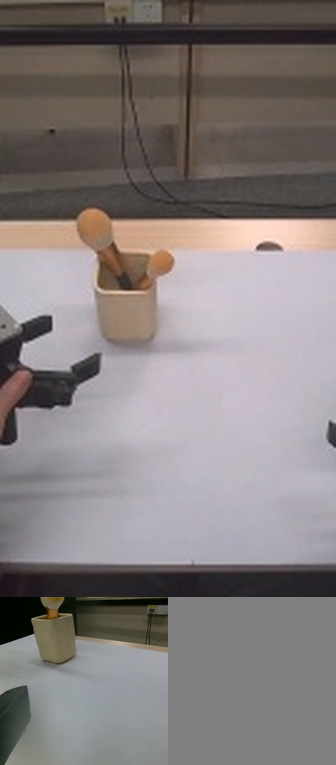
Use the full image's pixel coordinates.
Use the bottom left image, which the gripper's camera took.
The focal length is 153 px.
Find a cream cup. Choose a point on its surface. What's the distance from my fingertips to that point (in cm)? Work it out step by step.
Where the fingertips would meet: pixel (101, 689), depth ≈ 11.2 cm
Cream cup: pixel (54, 638), depth ≈ 34.8 cm
Ahead = object depth - fingertip depth = 34.8 - 11.2 = 23.6 cm
Right of the fingertips ≈ -8.9 cm
Down from the fingertips ≈ -10.3 cm
Straight-line distance = sqrt(ahead^2 + right^2 + down^2) = sqrt(23.6^2 + (-8.9)^2 + (-10.3)^2) = 27.2 cm
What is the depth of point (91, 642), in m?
0.512
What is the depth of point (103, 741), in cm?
18.5
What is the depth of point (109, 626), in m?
1.567
